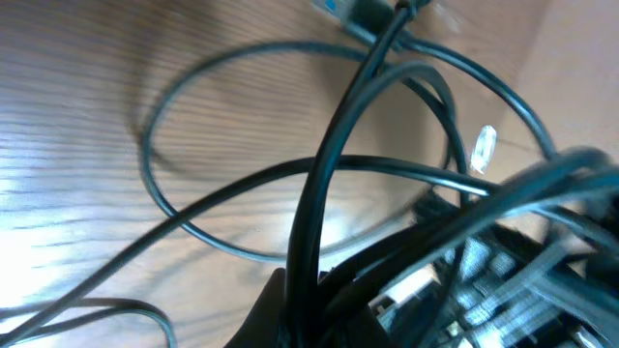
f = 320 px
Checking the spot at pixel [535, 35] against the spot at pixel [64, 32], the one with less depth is the spot at pixel [64, 32].
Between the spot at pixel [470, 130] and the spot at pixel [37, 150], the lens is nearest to the spot at pixel [37, 150].
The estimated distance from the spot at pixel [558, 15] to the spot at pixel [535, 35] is six centimetres.
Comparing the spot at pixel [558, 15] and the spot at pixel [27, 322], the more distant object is the spot at pixel [558, 15].
